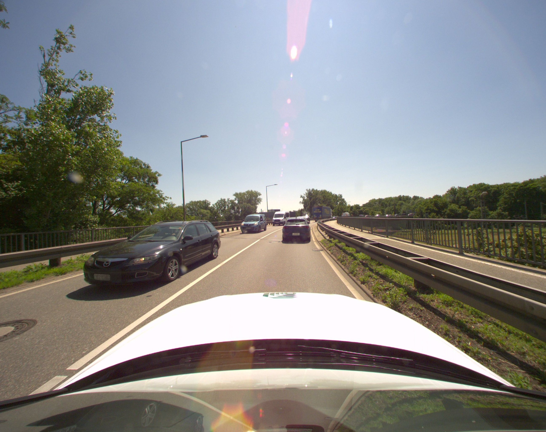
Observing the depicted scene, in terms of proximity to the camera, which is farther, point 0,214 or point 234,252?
point 0,214

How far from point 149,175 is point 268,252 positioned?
49.7 feet

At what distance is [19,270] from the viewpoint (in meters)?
5.96

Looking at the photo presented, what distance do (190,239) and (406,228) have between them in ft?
28.1

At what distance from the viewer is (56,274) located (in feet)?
17.8

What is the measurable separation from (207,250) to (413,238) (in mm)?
8065

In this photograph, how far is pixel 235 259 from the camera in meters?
7.41

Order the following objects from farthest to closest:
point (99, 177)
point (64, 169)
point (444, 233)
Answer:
point (99, 177)
point (64, 169)
point (444, 233)

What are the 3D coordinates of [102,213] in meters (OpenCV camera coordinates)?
(-12.45, -0.08, 14.59)

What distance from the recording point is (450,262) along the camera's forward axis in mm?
5177

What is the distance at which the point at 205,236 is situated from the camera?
6984 millimetres

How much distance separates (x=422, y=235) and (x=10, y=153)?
23111 millimetres

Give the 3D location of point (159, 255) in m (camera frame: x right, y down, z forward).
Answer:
(-2.83, 0.96, 4.94)

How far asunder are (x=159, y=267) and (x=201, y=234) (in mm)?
2907

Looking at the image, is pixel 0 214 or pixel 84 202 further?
pixel 0 214

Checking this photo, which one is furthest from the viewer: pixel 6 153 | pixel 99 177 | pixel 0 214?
pixel 6 153

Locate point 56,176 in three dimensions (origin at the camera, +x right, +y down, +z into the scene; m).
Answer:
(-9.23, -1.57, 8.58)

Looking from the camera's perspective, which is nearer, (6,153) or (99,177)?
(99,177)

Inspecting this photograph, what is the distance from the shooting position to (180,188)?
18088 mm

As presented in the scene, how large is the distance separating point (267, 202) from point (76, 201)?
122ft

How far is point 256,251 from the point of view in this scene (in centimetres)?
917

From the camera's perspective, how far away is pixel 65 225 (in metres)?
9.47

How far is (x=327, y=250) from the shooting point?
8517mm
